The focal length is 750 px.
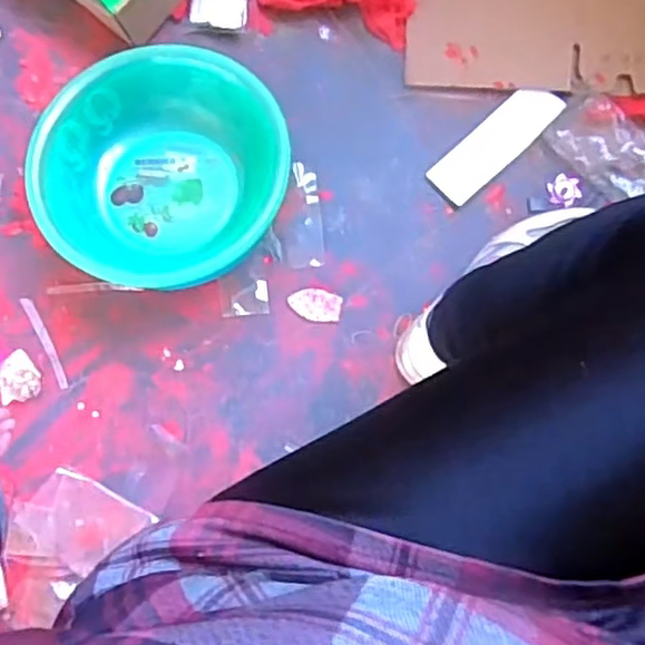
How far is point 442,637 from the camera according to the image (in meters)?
0.20

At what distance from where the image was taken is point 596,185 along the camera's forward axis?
78.0 centimetres

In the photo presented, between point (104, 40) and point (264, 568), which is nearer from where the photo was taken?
point (264, 568)

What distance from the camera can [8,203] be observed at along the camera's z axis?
78.9cm

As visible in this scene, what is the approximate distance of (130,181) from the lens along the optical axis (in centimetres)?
74.1

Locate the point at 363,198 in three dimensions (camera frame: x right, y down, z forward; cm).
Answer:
(4.2, -13.0, 79.0)

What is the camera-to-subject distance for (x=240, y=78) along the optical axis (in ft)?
2.30

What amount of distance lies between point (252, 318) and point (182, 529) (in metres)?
0.43

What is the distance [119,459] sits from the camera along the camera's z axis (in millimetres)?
772

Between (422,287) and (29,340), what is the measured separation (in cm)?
41.9

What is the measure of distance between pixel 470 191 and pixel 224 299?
27.8 centimetres

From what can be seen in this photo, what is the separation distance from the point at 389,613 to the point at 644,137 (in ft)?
2.27

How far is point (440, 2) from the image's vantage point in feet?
2.60

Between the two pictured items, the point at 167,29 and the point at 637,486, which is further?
the point at 167,29

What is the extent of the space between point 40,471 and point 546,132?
0.63 metres

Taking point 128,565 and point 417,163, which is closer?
point 128,565

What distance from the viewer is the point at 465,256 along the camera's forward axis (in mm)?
781

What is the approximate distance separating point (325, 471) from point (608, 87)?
22.54 inches

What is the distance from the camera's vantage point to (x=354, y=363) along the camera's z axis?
0.77 m

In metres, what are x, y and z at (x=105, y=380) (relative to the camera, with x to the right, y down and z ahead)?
(-0.231, 0.061, 0.778)

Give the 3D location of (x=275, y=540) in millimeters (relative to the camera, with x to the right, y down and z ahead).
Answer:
(-22, 98, 338)
